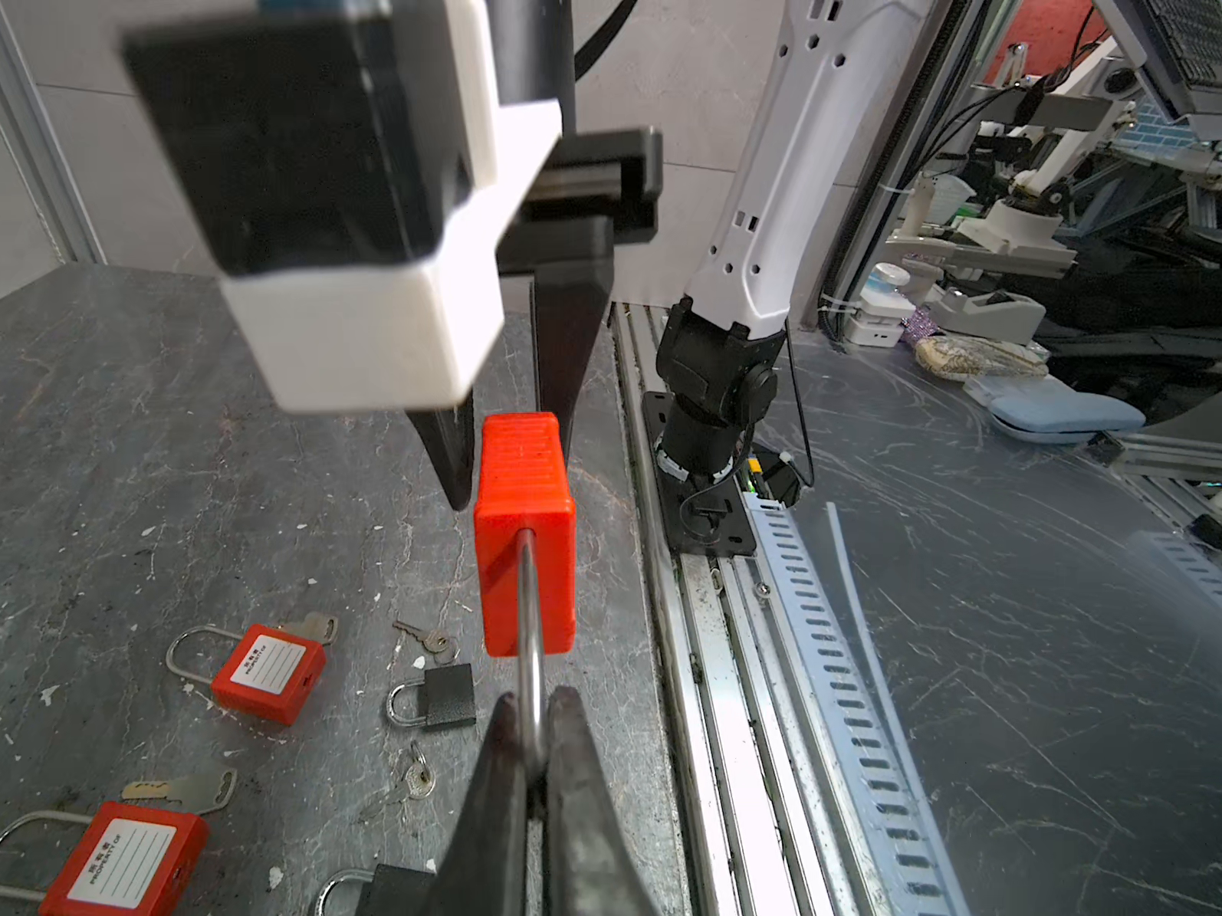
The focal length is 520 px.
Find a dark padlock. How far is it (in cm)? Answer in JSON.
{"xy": [445, 687], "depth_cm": 30.3}
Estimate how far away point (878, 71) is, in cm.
28.9
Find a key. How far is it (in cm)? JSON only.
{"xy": [205, 790], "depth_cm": 26.2}
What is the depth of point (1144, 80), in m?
0.45
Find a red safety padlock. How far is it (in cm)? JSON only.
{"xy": [266, 678], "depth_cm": 28.8}
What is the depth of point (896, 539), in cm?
43.9
